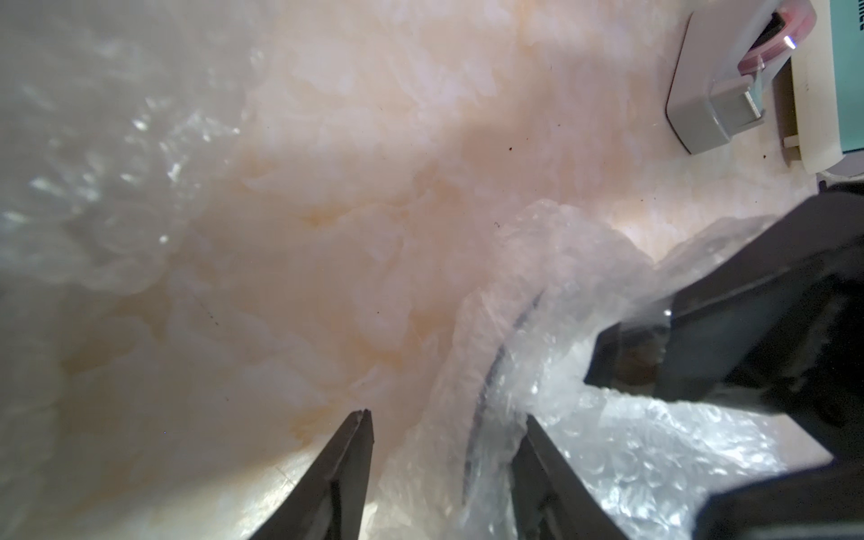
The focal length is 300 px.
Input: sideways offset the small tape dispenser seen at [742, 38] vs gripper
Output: Something like 21.2 cm right.
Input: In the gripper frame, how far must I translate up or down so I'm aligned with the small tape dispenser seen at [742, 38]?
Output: The gripper should go 12.4 cm up.
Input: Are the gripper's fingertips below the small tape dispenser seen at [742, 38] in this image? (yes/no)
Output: Yes.
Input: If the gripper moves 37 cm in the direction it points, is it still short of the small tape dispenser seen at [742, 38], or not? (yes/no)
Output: No
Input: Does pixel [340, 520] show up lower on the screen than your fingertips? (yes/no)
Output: Yes.
